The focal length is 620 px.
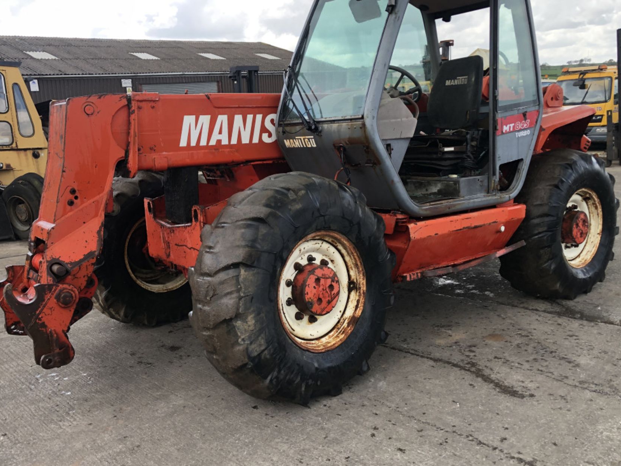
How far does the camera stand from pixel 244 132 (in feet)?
13.3

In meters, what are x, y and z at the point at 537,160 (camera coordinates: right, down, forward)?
(1.87, -0.60, 5.11)

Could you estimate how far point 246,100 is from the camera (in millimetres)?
4058

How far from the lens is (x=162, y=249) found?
404 centimetres

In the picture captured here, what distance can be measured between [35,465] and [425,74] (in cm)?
411

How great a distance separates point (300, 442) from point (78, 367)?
187 cm

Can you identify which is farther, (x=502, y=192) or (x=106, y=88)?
(x=106, y=88)

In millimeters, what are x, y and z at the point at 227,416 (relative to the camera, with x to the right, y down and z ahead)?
(-448, 989, 3319)

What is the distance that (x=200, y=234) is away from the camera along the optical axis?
3.73 metres

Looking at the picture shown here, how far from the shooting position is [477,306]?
16.7ft

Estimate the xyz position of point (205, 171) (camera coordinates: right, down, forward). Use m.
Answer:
(-0.77, -0.45, 4.52)

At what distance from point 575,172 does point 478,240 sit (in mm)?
1145

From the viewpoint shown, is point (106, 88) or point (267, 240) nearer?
point (267, 240)

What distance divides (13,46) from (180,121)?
2405 centimetres

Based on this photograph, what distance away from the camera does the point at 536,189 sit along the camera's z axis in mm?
4893

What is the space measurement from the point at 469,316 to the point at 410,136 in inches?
63.0

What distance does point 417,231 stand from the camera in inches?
157

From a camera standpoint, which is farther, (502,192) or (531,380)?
(502,192)

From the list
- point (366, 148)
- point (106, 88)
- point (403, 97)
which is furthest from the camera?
point (106, 88)

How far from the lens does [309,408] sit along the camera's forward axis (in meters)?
3.38

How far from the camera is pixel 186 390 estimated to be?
3687mm

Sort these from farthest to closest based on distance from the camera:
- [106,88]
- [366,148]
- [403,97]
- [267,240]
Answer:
[106,88] → [403,97] → [366,148] → [267,240]

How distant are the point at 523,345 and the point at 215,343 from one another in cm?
223
